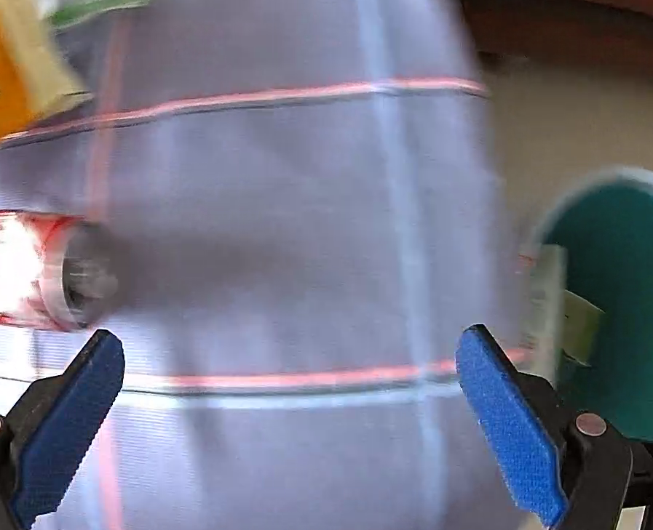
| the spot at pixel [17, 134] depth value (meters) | 0.229 |
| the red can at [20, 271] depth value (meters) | 0.161 |
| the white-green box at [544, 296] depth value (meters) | 0.337 |
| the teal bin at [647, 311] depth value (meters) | 0.357 |
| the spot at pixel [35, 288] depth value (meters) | 0.159 |
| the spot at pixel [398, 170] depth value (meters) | 0.216 |
